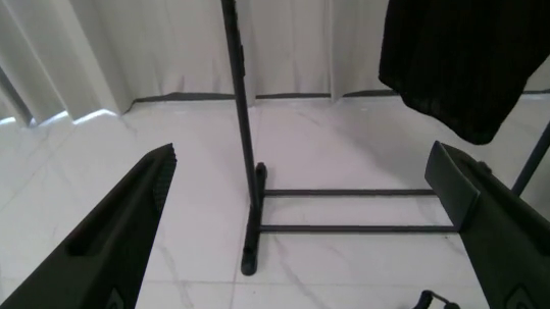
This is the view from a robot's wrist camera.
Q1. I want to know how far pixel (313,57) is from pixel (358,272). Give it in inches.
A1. Roughly 36.6 inches in a straight line.

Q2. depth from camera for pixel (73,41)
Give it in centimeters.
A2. It's about 127.9 centimeters away.

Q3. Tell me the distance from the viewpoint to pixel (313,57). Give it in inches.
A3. Close to 56.4 inches.

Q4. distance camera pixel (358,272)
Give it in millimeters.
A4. The camera is 836 millimeters from pixel (358,272).

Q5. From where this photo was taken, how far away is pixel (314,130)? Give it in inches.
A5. About 52.3 inches.

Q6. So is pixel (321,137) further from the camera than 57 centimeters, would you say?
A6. yep

